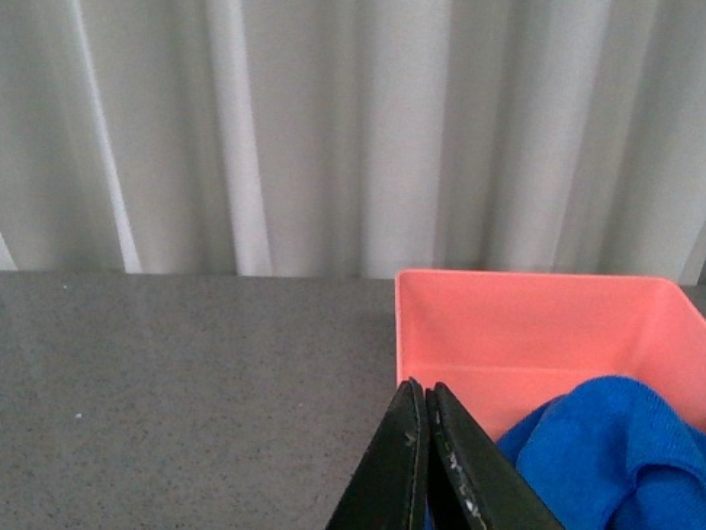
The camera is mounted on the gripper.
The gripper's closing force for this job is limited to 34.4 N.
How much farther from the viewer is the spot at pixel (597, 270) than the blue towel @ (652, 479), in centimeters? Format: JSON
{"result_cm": 36.9}
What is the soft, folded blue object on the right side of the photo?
It looks like a blue cloth or towel.
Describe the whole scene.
A coral-pink bin with a blue cloth in it sits on a speckled grey surface, on the right side of the view. Pale curtains hang behind it, and the dark gripper fingers show at the bottom edge. The left part of the surface is mostly empty.
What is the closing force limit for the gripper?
34.4 N
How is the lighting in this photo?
The lighting is soft and fairly even, with no harsh shadows on the surface.
